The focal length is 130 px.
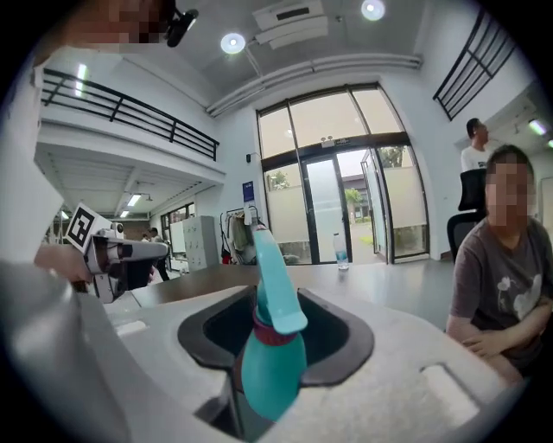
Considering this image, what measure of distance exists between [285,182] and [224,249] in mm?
2064

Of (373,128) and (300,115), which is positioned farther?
(300,115)

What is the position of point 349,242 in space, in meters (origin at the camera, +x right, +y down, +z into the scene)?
(1.433, 0.376, 2.396)

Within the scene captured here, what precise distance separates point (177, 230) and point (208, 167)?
3.270m

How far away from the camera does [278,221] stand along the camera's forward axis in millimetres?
2958

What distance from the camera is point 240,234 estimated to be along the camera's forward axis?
248.6cm

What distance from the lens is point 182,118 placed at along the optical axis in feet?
7.216

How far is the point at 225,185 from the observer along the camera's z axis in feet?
10.250

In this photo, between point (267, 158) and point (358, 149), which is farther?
point (267, 158)

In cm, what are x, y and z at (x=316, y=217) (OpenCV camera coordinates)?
(82.0, -12.3, 264.6)

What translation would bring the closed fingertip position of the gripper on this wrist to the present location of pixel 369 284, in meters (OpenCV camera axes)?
(0.400, 0.205, 0.358)

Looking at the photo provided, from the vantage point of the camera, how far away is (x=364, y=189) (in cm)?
249.8

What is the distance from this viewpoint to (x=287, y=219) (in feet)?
9.467

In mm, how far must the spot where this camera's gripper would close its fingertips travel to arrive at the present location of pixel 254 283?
647

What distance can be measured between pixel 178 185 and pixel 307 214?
3599mm

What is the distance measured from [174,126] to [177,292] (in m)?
3.213

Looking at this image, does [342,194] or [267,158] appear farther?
[267,158]

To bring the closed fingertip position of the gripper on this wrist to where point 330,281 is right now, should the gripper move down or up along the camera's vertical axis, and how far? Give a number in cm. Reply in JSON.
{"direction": "down", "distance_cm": 22.5}

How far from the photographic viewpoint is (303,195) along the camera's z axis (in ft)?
8.818

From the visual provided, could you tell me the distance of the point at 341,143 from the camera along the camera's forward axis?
230.2 cm

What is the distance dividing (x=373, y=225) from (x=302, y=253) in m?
1.704

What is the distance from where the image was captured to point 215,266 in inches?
44.25

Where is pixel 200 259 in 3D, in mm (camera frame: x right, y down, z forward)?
(-1934, 894, 2992)

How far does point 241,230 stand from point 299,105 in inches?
134.00

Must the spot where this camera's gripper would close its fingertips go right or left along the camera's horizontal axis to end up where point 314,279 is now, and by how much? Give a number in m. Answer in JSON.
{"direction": "right", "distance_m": 0.201}
